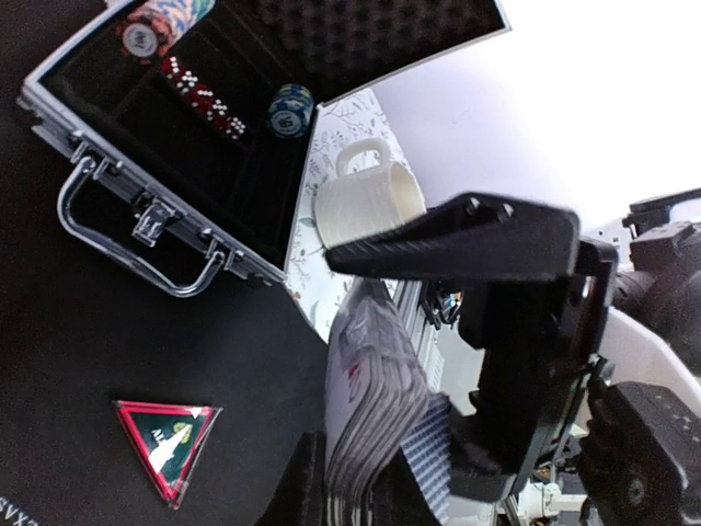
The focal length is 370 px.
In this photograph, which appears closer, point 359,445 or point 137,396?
point 359,445

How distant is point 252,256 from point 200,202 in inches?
1.99

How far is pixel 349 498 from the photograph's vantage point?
0.06 meters

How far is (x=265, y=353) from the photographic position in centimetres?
25.9

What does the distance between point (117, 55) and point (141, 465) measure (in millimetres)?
250

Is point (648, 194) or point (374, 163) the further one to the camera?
point (648, 194)

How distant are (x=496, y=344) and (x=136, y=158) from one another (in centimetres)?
19.1

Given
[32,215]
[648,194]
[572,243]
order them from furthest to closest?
[648,194]
[32,215]
[572,243]

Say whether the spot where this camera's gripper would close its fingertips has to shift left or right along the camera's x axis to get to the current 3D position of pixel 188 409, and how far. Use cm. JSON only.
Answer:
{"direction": "left", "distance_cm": 9.2}

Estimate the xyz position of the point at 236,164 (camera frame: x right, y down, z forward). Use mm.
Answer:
(-85, -71, 270)

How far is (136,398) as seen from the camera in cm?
16.7

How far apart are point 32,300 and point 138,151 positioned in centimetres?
9.2

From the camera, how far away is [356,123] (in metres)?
0.53

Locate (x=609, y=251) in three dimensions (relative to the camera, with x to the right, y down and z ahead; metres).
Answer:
(0.092, -0.003, 0.109)

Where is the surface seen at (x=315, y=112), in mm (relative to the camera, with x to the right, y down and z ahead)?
(-32, -148, 358)

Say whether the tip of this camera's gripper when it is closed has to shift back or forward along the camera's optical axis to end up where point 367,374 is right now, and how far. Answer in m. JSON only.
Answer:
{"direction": "back", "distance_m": 0.023}

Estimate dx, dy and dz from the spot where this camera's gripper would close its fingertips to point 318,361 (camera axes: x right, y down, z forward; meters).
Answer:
(-0.025, 0.034, 0.210)

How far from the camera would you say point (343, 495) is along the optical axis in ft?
0.21

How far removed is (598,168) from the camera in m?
0.65

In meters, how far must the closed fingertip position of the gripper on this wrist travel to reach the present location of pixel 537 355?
0.07

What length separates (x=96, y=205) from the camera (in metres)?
0.17

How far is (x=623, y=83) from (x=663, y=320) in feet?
2.17

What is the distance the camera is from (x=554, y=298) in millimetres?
114

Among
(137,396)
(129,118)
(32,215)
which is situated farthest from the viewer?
(129,118)

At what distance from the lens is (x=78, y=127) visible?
0.465 feet

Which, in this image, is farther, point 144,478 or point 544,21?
point 544,21

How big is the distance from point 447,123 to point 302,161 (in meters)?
0.47
